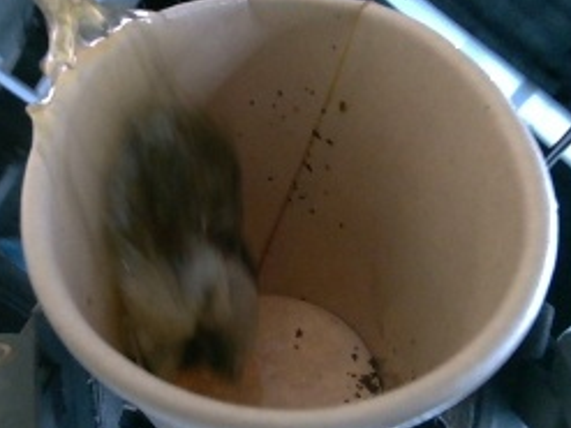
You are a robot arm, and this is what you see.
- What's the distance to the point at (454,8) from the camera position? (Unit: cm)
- 210.4 centimetres
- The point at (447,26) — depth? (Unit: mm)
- 2141 millimetres
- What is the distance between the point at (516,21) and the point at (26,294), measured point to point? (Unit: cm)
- 209.5 centimetres
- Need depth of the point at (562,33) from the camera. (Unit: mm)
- 2211 millimetres
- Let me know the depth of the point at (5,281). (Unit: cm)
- 125.6 centimetres
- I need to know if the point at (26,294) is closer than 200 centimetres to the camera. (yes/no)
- yes
